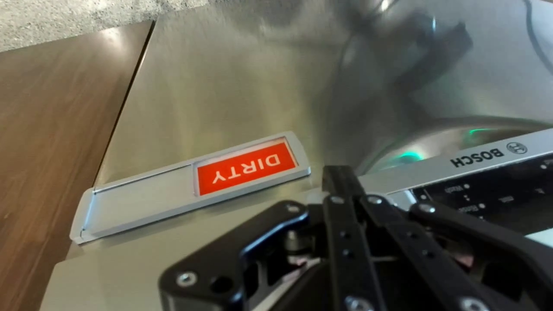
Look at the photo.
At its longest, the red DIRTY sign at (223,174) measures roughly 74 millimeters.
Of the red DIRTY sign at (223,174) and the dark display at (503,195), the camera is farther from the red DIRTY sign.
